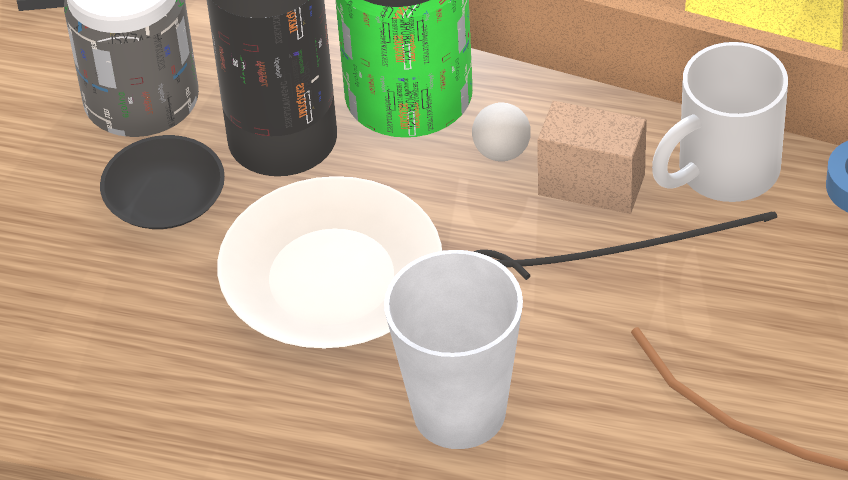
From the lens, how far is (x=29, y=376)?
1.71 m

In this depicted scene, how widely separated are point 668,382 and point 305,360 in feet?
0.76

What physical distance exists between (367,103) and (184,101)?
0.13 meters

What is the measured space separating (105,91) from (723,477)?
0.50 meters

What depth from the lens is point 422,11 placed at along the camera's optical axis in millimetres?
1741

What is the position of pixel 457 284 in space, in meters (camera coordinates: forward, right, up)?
(1.638, 0.021, -0.027)

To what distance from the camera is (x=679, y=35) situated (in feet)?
5.89

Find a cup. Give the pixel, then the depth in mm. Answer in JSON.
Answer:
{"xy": [454, 321], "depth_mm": 1659}

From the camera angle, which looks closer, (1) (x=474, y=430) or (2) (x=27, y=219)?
(1) (x=474, y=430)

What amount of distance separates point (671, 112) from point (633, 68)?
0.04m

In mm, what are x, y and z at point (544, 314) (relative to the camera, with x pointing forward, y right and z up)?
(1726, 78, -48)

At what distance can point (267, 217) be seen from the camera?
177.2 cm

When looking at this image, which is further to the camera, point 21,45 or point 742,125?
point 21,45

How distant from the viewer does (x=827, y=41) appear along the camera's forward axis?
1833mm

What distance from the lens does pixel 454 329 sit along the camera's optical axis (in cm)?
166.4

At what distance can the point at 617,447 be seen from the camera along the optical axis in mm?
1654

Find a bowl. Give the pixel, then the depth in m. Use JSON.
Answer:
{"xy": [162, 181], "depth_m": 1.812}

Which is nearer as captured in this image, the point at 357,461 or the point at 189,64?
the point at 357,461

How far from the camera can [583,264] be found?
175.2 centimetres
